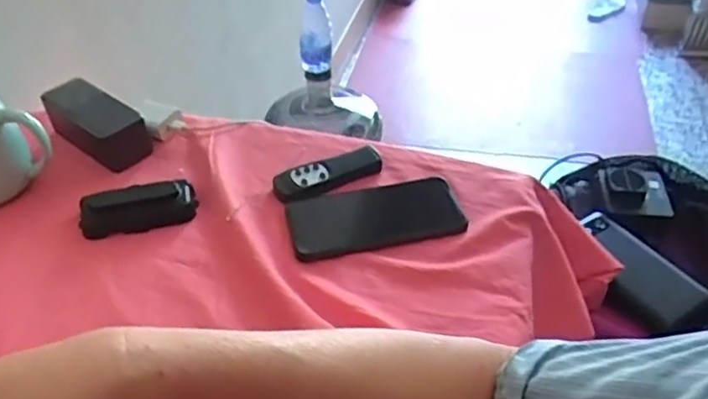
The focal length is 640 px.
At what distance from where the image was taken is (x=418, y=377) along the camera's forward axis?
34.3cm

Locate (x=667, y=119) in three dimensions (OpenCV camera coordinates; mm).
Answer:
(1145, -290, 2369)

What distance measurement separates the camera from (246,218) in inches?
23.57

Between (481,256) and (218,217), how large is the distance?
248mm

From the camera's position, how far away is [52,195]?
65.7cm

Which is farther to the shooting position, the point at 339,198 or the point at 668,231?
the point at 668,231

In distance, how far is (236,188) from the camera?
25.31 inches

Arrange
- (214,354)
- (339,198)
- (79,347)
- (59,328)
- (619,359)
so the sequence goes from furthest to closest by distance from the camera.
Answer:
(339,198), (59,328), (619,359), (214,354), (79,347)

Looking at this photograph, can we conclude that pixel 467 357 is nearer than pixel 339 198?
Yes

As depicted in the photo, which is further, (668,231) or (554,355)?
(668,231)

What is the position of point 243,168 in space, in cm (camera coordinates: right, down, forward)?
(-11.5, -3.2, 66.7)

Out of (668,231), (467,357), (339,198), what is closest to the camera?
(467,357)

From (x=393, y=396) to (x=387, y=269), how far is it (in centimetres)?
23.6

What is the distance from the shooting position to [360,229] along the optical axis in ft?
1.96

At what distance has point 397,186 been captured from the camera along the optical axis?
2.141 feet

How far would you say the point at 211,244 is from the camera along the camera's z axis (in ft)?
1.93

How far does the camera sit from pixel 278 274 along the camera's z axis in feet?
1.80

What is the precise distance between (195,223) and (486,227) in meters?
0.28

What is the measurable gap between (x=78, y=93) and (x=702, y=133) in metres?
2.06

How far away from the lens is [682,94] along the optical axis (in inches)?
98.11

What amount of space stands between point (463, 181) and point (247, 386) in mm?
419

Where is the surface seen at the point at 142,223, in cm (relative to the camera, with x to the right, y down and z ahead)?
(-20.8, 2.4, 62.3)

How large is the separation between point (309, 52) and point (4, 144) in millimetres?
762
